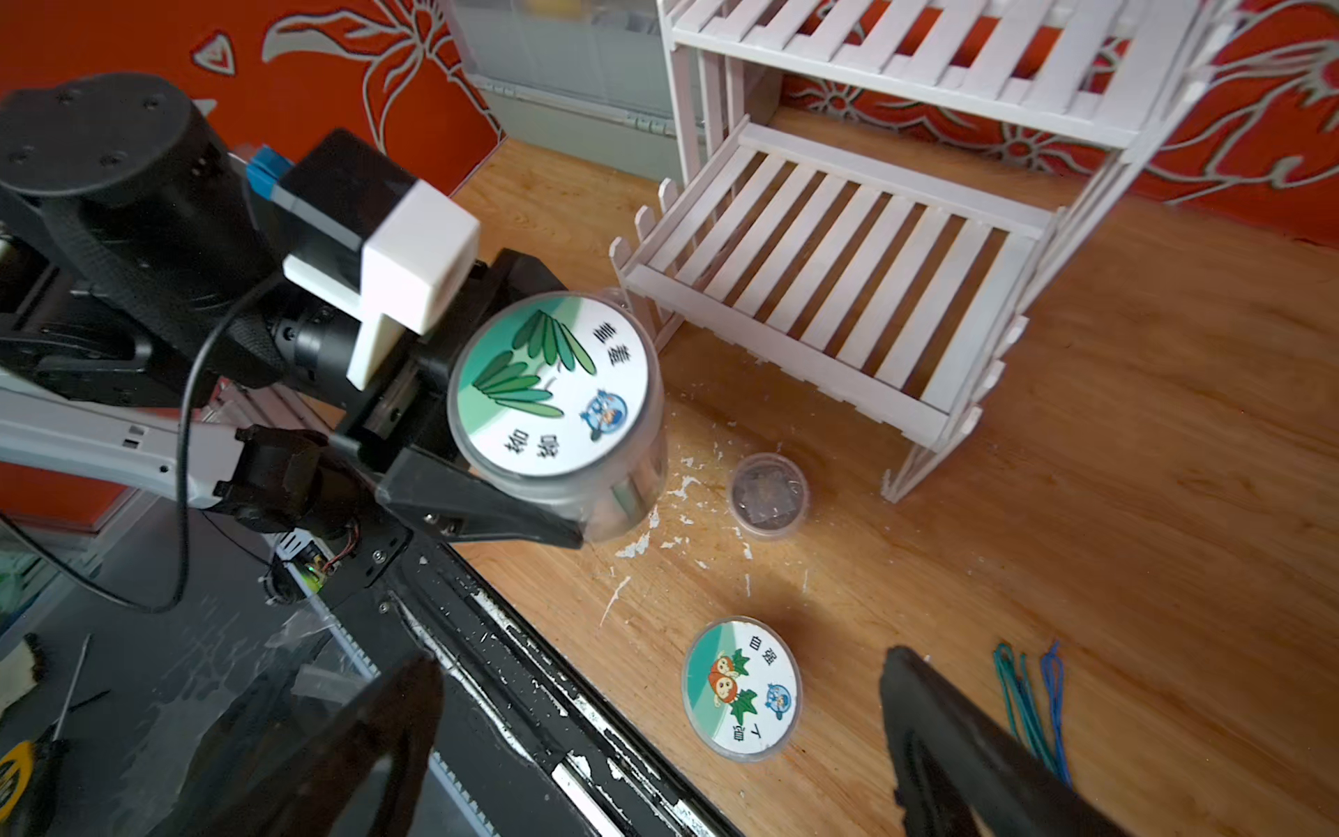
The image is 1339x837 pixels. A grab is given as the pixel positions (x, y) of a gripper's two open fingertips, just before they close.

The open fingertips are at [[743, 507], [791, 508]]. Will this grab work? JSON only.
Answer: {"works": false, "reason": "too_narrow"}

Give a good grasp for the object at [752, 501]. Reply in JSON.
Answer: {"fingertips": [[720, 504], [814, 501]]}

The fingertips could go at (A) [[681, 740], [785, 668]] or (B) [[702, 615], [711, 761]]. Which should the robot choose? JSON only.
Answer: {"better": "B", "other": "finger_hits_object"}

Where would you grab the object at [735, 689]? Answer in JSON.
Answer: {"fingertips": [[680, 668], [792, 744]]}

